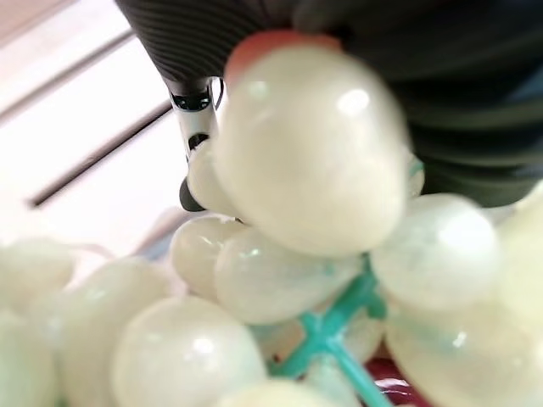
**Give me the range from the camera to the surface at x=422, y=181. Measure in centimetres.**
It's roughly 8.3 cm from the lens.

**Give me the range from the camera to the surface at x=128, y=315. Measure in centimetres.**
It's roughly 6.1 cm from the lens.

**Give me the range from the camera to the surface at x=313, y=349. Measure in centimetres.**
It's roughly 6.7 cm from the lens.

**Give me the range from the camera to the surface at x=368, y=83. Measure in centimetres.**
It's roughly 6.1 cm from the lens.

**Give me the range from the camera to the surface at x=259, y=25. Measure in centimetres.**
It's roughly 6.4 cm from the lens.

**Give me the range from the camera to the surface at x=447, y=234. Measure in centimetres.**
It's roughly 7.3 cm from the lens.

